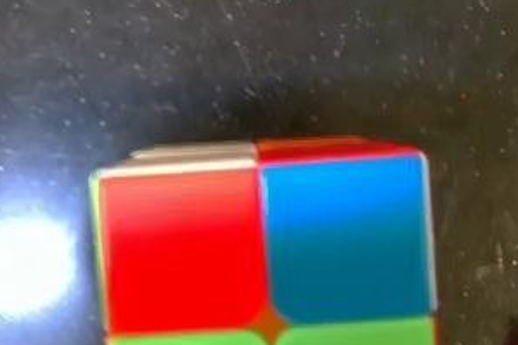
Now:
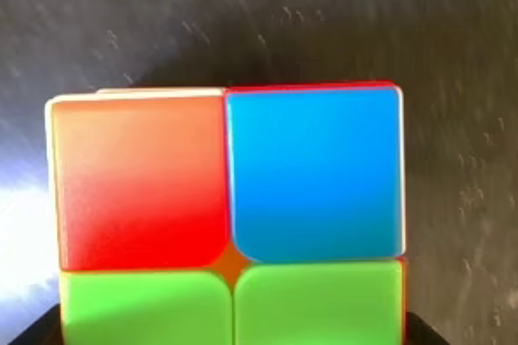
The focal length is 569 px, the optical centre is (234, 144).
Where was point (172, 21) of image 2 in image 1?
[143, 0]
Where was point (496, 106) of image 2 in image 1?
[458, 81]
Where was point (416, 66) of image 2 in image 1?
[380, 40]
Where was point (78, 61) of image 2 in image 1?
[54, 38]
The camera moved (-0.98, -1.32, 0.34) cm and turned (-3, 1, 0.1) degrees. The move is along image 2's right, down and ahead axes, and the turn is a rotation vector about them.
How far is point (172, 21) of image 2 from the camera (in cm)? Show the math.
Same point in image 1: (143, 0)
Lens distortion: small
Corrected for the turn = (143, 0) rotated by (3, -1, -0.1) degrees = (131, -32)
Shift in y = -32 - 21 = -53 px
Pixels from centre = -32 - 144 = -176 px
Depth = (focal length · move down - pixels from centre · move ahead) / shift = (569 · (-1.32) - (-176) · 0.34) / (-53) = (-751.08 - (-59.84)) / (-53) = -691.24 / (-53) = 13.0 cm
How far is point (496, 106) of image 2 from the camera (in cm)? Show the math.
Same point in image 1: (458, 81)
Lens distortion: small
Corrected for the turn = (458, 81) rotated by (3, -1, -0.1) degrees = (448, 51)
Shift in y = 51 - 106 = -55 px
Pixels from centre = 51 - 144 = -93 px
Depth = (focal length · move down - pixels from centre · move ahead) / shift = (569 · (-1.32) - (-93) · 0.34) / (-55) = (-751.08 - (-31.62)) / (-55) = -719.46 / (-55) = 13.1 cm
